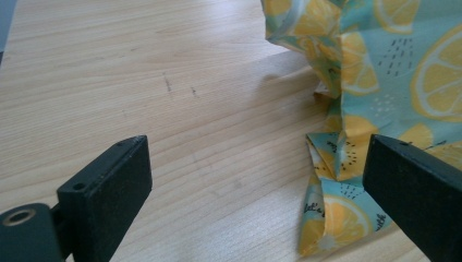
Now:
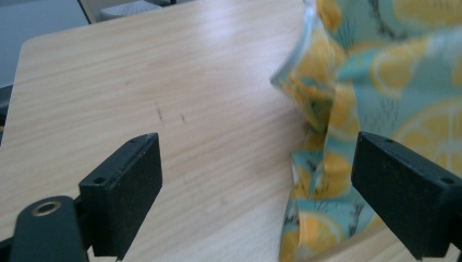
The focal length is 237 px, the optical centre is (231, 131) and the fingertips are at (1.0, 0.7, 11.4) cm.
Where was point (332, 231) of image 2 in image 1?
[360, 221]
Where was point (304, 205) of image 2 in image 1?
[329, 189]
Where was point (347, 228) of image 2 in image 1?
[375, 217]
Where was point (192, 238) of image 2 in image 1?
[202, 221]
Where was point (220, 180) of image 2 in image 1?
[234, 160]
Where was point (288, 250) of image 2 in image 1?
[309, 240]
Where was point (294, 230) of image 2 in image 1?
[316, 219]
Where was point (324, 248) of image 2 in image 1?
[350, 239]
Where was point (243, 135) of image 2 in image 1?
[259, 113]
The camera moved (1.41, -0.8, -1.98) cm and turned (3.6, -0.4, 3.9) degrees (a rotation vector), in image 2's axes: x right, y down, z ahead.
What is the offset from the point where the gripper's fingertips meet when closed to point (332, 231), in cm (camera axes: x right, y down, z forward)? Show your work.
Same point in image 1: (360, 221)
Lens distortion: small
Corrected for the turn = (360, 221) rotated by (-3.6, 0.4, -3.9) degrees = (372, 229)
Parallax in x = 372 − 332 = 40 px
Pixels from centre = 372 − 231 = 141 px
Depth = (focal length × move right − pixels from centre × move ahead) / parallax = (237 × 1.41 − 141 × (-1.98)) / 40 = (334.17 − (-279.18)) / 40 = 613.35 / 40 = 15.3 cm
Right of the camera = (x − centre x) × depth / focal length = (332 − 231) × 15.3 / 237 = 6.5 cm
Down from the camera = (y − centre y) × depth / focal length = (231 − 131) × 15.3 / 237 = 6.5 cm
Offset = (right, down, depth) − fingertips = (6.5, 6.5, 15.3) − (1.0, 0.7, 11.4) = (5.5, 5.8, 3.9) cm
Between the fingers? no
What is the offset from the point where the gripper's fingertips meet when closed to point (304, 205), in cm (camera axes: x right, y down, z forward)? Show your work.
Same point in image 1: (329, 189)
Lens distortion: small
Corrected for the turn = (329, 189) rotated by (-3.6, 0.4, -3.9) degrees = (337, 198)
Parallax in x = 337 − 304 = 33 px
Pixels from centre = 337 − 231 = 106 px
Depth = (focal length × move right − pixels from centre × move ahead) / parallax = (237 × 1.41 − 106 × (-1.98)) / 33 = (334.17 − (-209.88)) / 33 = 544.05 / 33 = 16.5 cm
Right of the camera = (x − centre x) × depth / focal length = (304 − 231) × 16.5 / 237 = 5.1 cm
Down from the camera = (y − centre y) × depth / focal length = (205 − 131) × 16.5 / 237 = 5.2 cm
Offset = (right, down, depth) − fingertips = (5.1, 5.2, 16.5) − (1.0, 0.7, 11.4) = (4.1, 4.5, 5.1) cm
Between the fingers? no
